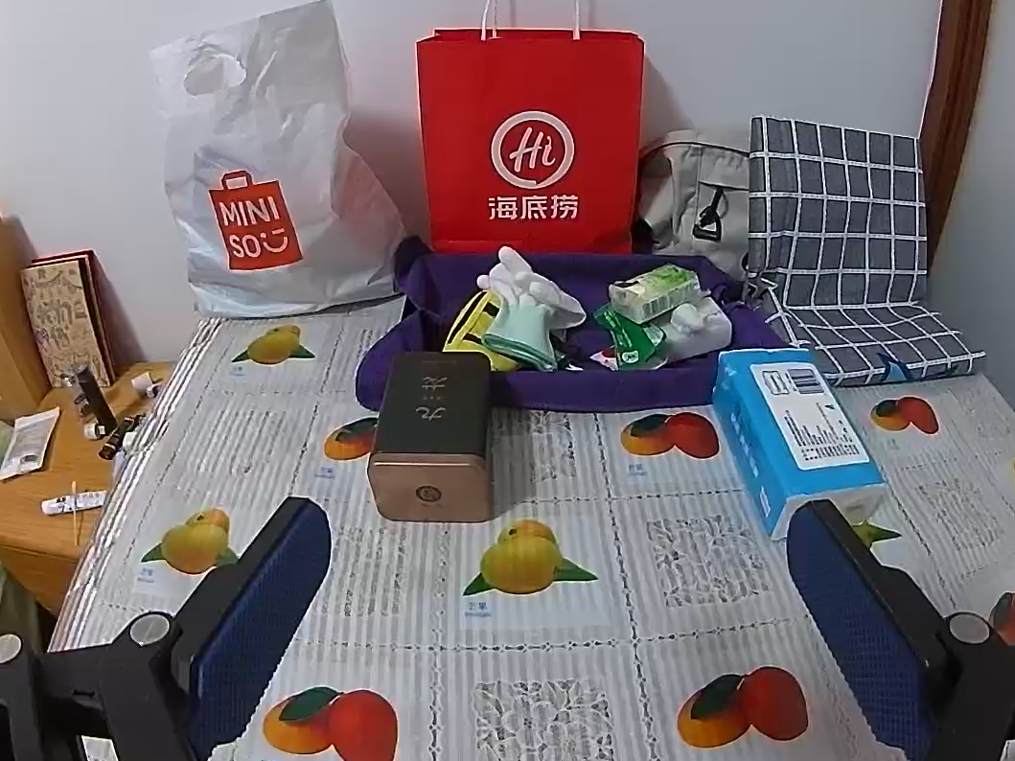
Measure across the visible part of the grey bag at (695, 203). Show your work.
Real span ≈ 14.0 cm
Opposite edges: (690, 255), (702, 134)
Apparent span = √((702 - 690)² + (255 - 134)²) = 122 px
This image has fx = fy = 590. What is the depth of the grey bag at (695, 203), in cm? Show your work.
Distance = focal length × real span / apparent span = 590 × 14.0 / 122 = 67.7 cm
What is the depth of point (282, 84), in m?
0.441
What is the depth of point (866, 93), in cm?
70.5
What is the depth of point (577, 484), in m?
0.443
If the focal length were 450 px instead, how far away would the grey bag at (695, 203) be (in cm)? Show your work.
Distance = focal length × real span / apparent span = 450 × 14.0 / 122 = 51.6 cm
